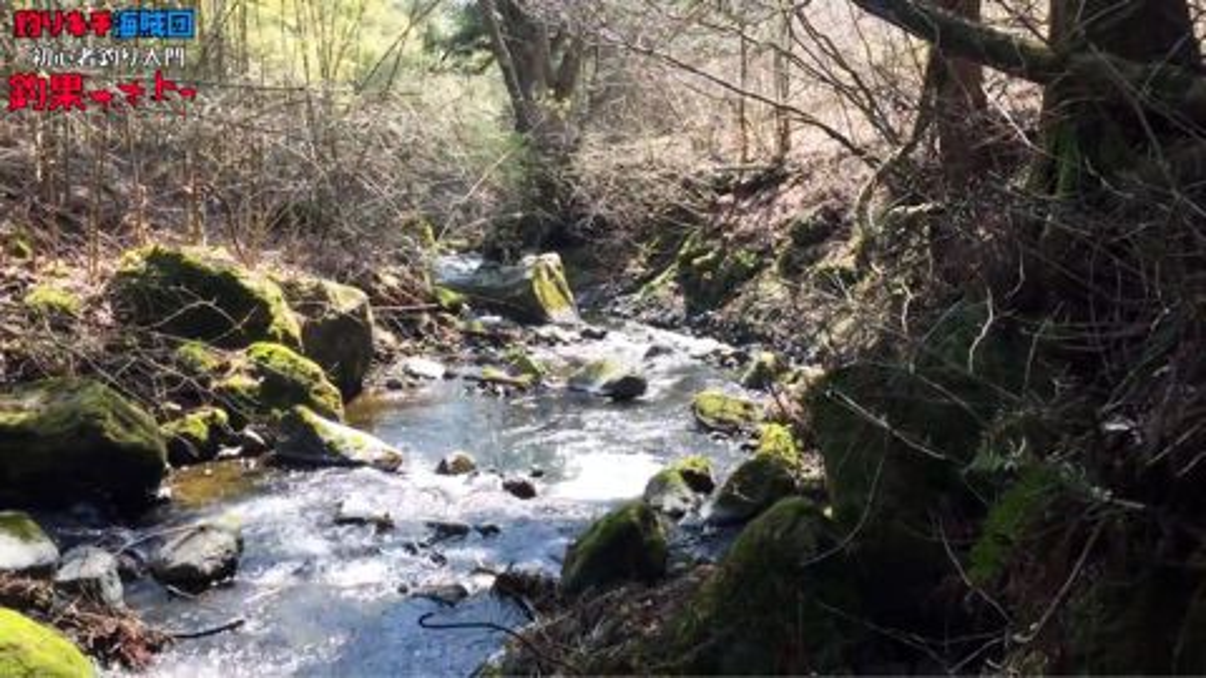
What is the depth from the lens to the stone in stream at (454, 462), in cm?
832.0
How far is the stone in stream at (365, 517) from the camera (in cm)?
717.6
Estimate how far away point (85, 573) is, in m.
5.77
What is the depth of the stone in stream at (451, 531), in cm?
702.3
